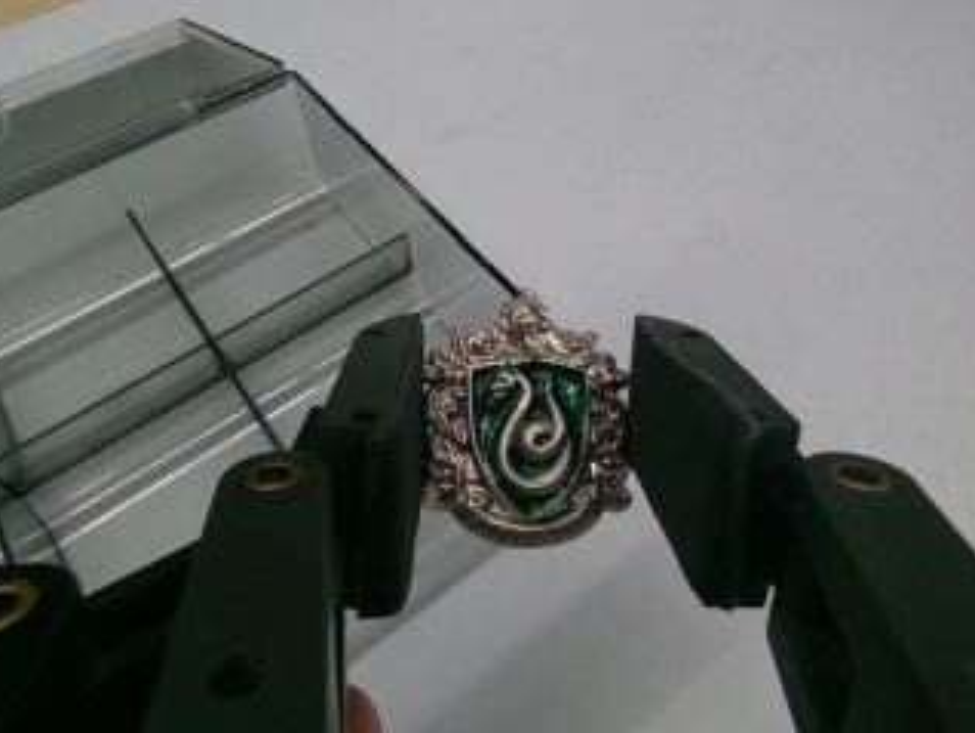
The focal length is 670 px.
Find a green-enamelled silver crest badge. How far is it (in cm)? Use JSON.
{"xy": [528, 470], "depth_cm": 9.5}
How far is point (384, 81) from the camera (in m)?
0.265
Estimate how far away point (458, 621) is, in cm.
15.6
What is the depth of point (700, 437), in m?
0.081
